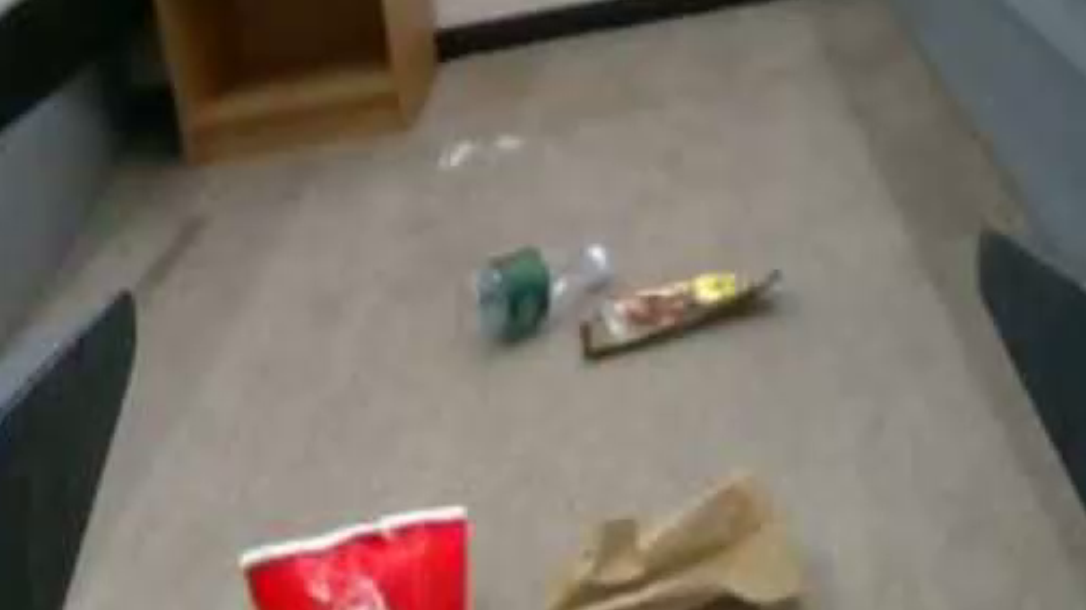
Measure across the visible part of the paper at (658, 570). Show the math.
True size ~ 17.1 cm
Opposite edges: (549, 599), (787, 536)
Apparent size = sqrt((787 - 549)**2 + (599 - 536)**2) = 246 px
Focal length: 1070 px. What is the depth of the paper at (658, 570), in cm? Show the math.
Depth = focal length * true size / apparent size = 1070 * 17.1 / 246 = 74.4 cm
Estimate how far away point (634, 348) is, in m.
1.081
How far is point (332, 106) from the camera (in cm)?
179.5
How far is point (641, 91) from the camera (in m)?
1.712
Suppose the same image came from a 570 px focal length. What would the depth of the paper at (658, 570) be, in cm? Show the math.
Depth = focal length * true size / apparent size = 570 * 17.1 / 246 = 39.6 cm
